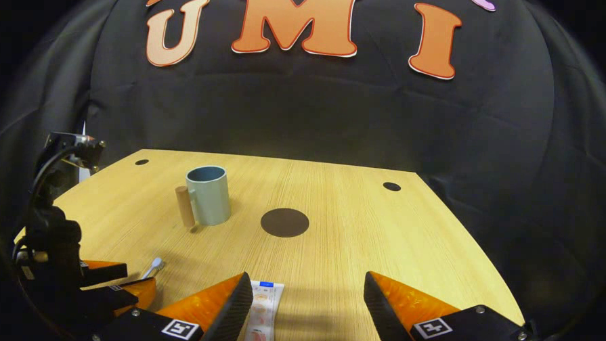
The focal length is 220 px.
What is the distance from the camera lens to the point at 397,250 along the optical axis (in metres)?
0.319

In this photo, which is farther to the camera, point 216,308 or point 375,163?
point 375,163

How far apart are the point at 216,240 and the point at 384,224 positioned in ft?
1.016

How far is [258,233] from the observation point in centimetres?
34.6

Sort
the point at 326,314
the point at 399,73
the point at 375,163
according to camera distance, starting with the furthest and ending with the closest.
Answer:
1. the point at 375,163
2. the point at 399,73
3. the point at 326,314

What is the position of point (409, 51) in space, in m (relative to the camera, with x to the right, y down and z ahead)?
(0.299, -0.395, 0.479)

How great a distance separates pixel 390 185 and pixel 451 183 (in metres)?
0.279

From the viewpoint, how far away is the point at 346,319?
0.645 ft

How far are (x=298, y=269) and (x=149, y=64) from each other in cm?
86.0

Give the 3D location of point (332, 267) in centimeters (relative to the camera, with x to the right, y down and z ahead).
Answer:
(4.2, 15.8, 28.3)

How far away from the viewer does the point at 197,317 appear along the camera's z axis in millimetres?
76

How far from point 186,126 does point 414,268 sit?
780mm

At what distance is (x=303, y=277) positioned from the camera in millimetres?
262

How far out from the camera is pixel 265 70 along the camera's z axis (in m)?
0.564

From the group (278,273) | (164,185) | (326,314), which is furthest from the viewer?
(164,185)

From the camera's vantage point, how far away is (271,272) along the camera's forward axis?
0.267 meters

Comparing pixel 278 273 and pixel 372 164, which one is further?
pixel 372 164

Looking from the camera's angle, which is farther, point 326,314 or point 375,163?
point 375,163

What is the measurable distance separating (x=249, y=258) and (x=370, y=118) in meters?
0.528

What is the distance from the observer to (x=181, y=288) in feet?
0.701

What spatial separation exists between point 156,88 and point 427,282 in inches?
37.67

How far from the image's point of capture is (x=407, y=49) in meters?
0.478

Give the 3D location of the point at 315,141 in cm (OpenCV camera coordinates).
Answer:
(3.7, -10.0, 65.5)
